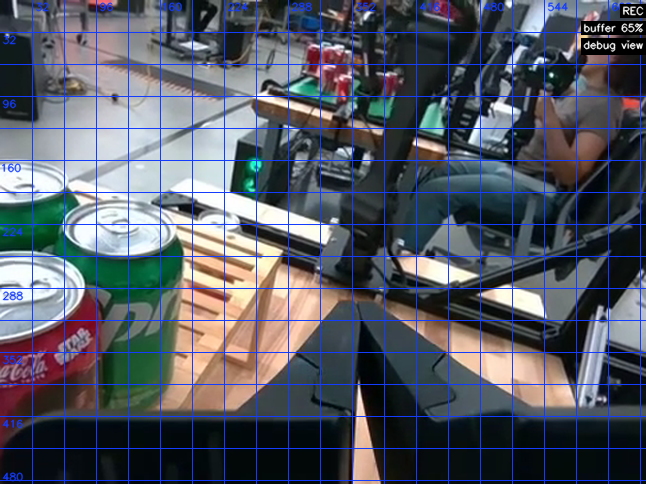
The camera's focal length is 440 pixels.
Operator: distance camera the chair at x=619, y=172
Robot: approximately 179 centimeters
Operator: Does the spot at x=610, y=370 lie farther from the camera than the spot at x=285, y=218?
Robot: no
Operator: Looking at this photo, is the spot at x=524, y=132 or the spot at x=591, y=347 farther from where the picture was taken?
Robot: the spot at x=524, y=132
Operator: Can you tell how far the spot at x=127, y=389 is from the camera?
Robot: approximately 24 centimeters
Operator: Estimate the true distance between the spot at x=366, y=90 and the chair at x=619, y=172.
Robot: approximately 110 centimeters
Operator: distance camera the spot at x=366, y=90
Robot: approximately 176 centimeters
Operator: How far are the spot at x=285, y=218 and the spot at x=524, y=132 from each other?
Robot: approximately 134 centimeters
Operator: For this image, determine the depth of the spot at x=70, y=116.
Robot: approximately 325 centimeters
